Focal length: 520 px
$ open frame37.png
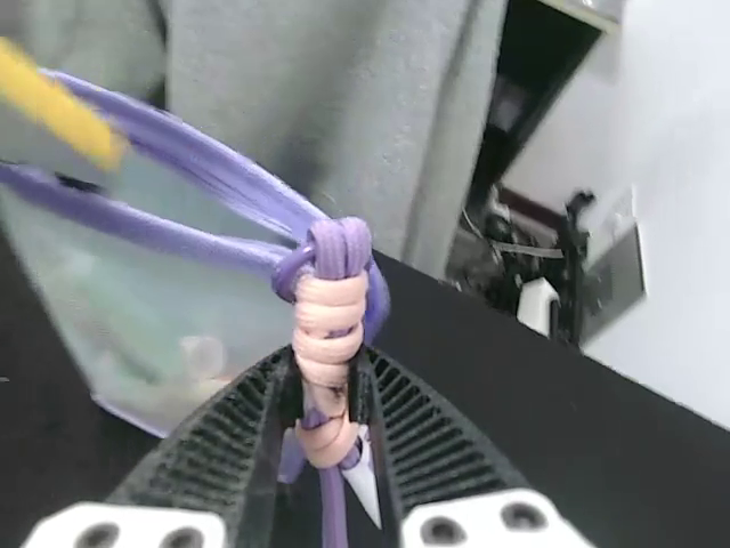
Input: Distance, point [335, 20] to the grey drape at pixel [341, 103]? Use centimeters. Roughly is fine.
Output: 9
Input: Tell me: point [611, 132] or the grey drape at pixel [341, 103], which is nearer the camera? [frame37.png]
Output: grey drape at pixel [341, 103]
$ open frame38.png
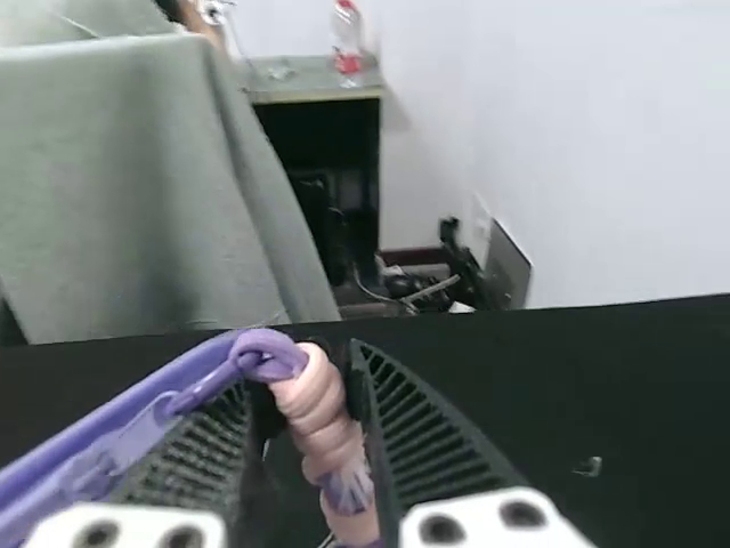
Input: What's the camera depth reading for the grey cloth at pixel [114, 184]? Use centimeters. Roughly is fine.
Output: 59
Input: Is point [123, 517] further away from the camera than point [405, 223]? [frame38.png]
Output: no
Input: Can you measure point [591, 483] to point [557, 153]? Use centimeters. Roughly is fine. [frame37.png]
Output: 149
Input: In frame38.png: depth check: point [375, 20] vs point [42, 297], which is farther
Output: point [375, 20]
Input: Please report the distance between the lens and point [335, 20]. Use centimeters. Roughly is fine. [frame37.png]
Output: 48
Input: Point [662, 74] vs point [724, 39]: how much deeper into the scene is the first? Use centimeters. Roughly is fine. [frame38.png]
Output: 11
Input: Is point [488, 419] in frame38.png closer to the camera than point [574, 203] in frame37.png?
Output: yes
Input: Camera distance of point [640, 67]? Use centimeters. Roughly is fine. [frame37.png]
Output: 138
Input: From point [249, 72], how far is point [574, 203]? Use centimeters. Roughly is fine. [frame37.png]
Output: 144
